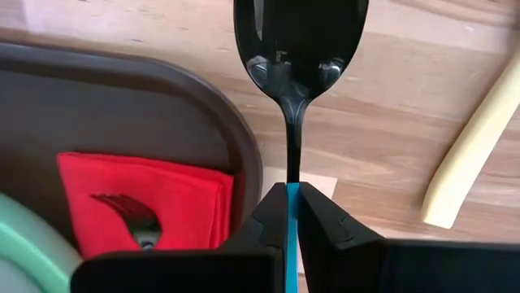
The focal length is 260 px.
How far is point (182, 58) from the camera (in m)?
0.150
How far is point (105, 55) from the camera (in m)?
0.137
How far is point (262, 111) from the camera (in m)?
0.158
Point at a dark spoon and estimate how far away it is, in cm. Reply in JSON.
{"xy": [298, 36], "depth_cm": 8.5}
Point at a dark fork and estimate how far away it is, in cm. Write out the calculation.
Location: (138, 216)
Edge pixels: (113, 194), (158, 240)
Span in pixels = sqrt((158 - 113)^2 + (240 - 194)^2) = 64 px
Physical span ≈ 4.5 cm
Distance = focal length * physical span / span in pixels = 260 * 4.5 / 64 = 18.3 cm
